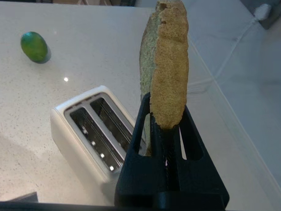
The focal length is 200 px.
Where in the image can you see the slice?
(168, 67)

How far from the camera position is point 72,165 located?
0.399 meters

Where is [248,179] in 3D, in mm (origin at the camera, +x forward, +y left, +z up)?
(601, -339, -233)

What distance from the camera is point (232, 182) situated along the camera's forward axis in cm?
57.7

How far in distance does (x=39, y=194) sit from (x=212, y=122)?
0.548m

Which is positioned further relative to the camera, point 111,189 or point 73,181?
point 73,181

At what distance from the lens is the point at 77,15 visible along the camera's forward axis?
0.706m

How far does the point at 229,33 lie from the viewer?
623 mm

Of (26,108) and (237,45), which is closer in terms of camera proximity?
(26,108)

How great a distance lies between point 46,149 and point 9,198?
0.116m

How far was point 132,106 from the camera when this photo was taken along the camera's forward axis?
59.3 centimetres

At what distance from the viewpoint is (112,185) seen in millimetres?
314

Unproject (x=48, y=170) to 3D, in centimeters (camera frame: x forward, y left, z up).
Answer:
(44.1, 20.7, -14.6)

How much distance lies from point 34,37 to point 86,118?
0.320 m

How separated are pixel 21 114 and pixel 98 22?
429 millimetres

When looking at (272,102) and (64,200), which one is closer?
(64,200)

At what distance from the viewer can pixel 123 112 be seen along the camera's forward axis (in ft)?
1.259

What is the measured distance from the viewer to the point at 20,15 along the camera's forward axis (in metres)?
0.623
